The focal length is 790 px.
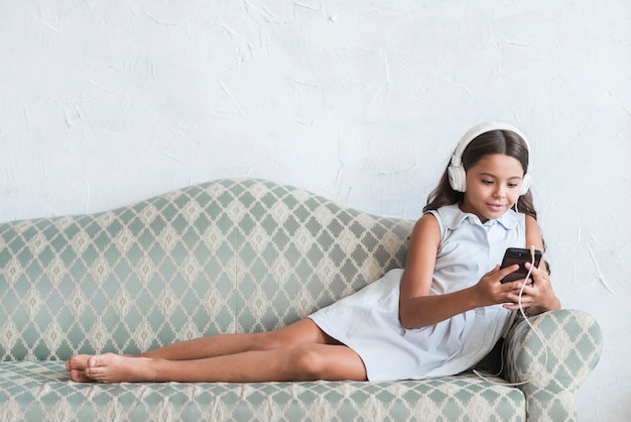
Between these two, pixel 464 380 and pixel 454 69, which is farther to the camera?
pixel 454 69

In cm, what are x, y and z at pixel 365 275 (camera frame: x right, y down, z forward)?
(17, 22, 267)

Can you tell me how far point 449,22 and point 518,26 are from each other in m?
0.26

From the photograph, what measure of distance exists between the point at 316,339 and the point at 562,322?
74 centimetres

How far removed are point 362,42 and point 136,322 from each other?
1.31 metres

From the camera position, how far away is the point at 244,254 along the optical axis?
2719 millimetres

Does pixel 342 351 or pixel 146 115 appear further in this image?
pixel 146 115

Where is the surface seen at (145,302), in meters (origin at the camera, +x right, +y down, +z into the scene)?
(-0.58, 0.31, 2.70)

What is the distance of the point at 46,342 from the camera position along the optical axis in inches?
106

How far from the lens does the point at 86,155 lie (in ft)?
9.98

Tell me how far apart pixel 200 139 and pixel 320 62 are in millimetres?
541

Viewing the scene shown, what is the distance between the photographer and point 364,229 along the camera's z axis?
2734mm

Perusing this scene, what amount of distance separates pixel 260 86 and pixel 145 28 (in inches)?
19.4

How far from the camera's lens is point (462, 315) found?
2.38 meters

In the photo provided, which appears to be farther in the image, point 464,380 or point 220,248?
point 220,248

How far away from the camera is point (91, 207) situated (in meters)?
3.04

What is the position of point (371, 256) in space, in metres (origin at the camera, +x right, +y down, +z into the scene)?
(0.19, 0.16, 2.69)

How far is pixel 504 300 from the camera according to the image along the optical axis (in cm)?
211

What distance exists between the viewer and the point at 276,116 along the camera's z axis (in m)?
2.99

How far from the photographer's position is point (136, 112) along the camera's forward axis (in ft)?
9.93

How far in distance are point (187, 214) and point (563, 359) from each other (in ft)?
4.45
